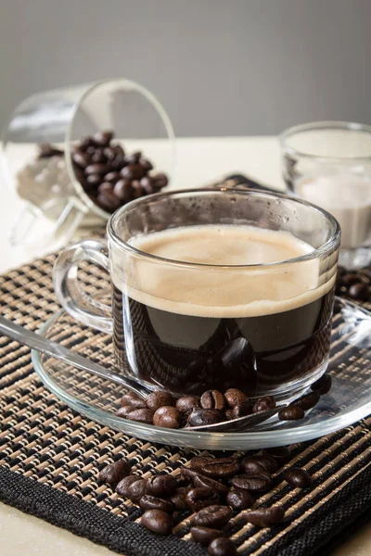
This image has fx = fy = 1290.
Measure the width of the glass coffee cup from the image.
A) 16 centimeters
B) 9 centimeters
B
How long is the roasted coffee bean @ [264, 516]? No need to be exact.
1 centimeter
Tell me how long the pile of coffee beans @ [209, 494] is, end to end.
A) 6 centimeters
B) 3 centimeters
A
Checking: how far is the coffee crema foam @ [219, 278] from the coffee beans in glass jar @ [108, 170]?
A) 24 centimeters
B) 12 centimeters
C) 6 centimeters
A
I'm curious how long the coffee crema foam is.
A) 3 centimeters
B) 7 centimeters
B
